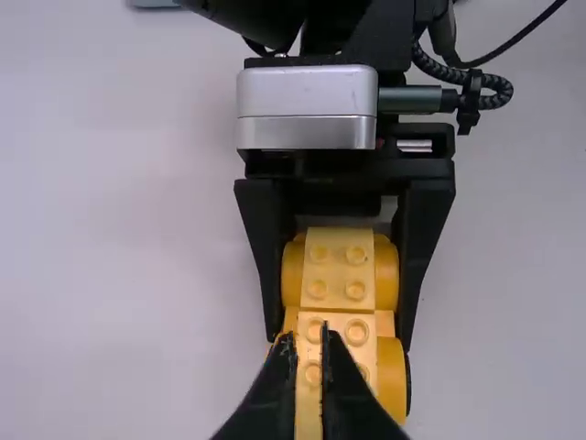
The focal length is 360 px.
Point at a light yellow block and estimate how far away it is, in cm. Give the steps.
Pixel: (339, 261)
Opposite edges: (303, 268), (374, 270)
Size in the image = sqrt((374 - 303)^2 + (270 - 268)^2) = 71 px
True size ≈ 3.1 cm
Depth = focal length * true size / size in the image = 360 * 3.1 / 71 = 15.7 cm
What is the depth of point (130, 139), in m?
0.275
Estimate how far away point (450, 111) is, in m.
0.149
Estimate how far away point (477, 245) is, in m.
0.210
